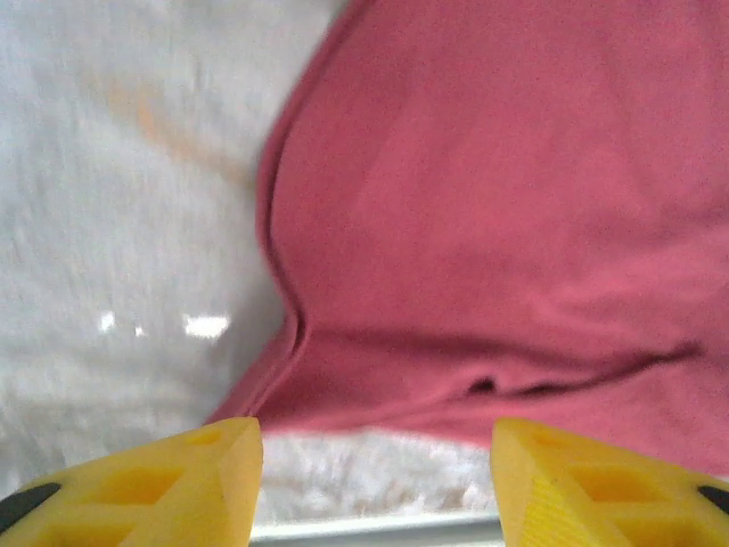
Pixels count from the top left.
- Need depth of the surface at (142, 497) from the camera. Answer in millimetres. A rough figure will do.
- about 72 mm
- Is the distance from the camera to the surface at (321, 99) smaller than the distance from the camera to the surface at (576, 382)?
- yes
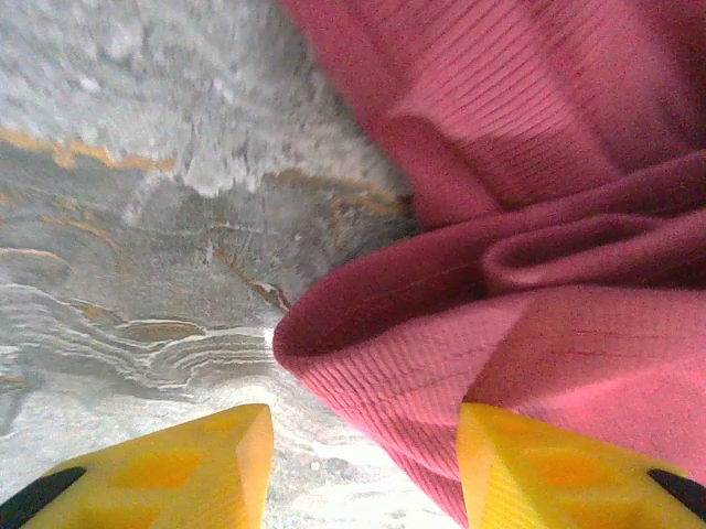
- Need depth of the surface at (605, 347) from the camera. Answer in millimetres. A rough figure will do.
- about 83 mm
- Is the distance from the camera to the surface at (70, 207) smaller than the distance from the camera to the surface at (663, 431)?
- yes
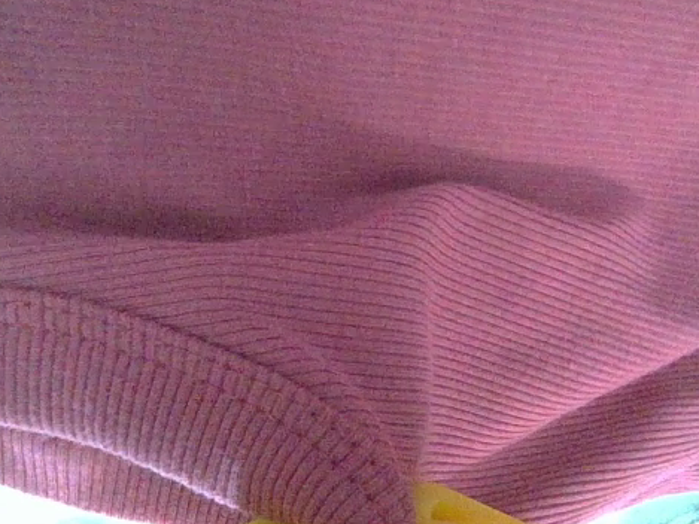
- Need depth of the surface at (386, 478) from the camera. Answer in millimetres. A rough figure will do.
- about 72 mm
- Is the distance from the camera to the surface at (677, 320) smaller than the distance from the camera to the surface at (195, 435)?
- no
